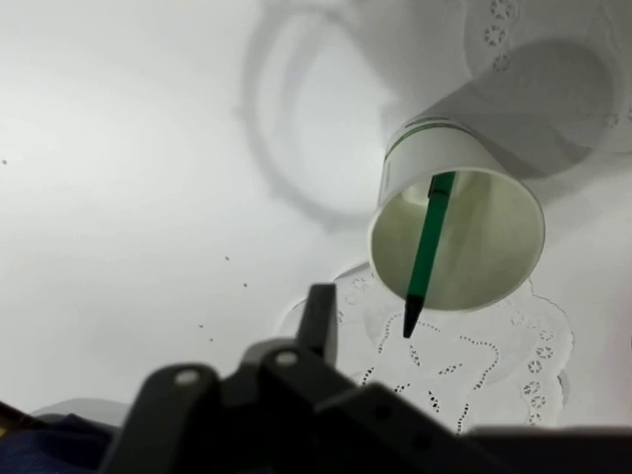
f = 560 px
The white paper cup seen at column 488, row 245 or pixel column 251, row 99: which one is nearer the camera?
the white paper cup seen at column 488, row 245

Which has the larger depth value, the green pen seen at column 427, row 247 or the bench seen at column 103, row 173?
the bench

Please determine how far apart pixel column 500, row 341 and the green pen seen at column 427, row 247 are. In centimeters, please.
20.0 centimetres

